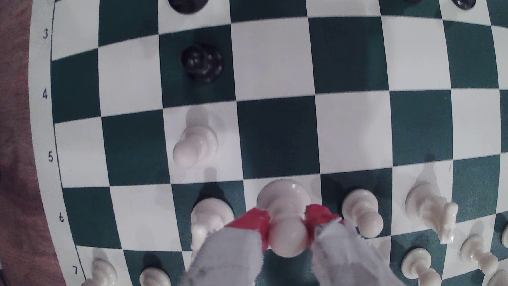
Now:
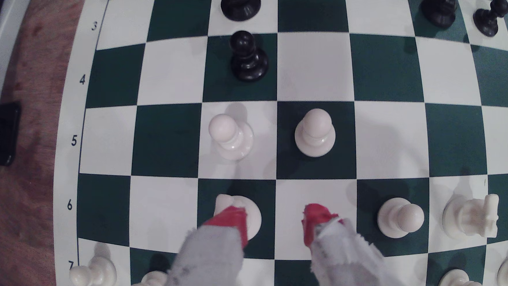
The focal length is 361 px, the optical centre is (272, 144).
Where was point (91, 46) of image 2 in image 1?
[46, 56]
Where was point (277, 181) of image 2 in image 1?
[244, 180]
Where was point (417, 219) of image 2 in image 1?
[377, 225]
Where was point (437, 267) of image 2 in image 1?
[400, 247]
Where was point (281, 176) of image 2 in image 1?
[247, 176]
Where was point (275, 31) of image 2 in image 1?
[228, 21]
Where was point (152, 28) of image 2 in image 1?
[102, 30]
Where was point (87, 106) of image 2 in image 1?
[55, 121]
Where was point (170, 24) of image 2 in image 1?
[119, 23]
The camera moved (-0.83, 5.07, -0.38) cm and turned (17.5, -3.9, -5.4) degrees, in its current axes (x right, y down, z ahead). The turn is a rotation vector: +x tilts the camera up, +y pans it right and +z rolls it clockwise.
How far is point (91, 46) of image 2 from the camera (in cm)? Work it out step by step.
Same point in image 1: (46, 56)
Lens distortion: too large to triangulate
Estimated depth ≈ 18.7 cm
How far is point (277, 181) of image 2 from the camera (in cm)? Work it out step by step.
Same point in image 1: (244, 180)
Lens distortion: small
With the camera's turn undone = (244, 180) rotated by (-17.5, 3.9, 5.4) degrees = (259, 296)
Parallax in y = 296 − 181 = 115 px
Pixels from centre = 296 − 144 = 152 px
Depth = (focal length × move down − pixels from centre × move ahead) ÷ parallax = (361 × 5.07 − 152 × (-0.38)) ÷ 115 = (1830.27 − (-57.76)) ÷ 115 = 1888.03 ÷ 115 = 16.4 cm
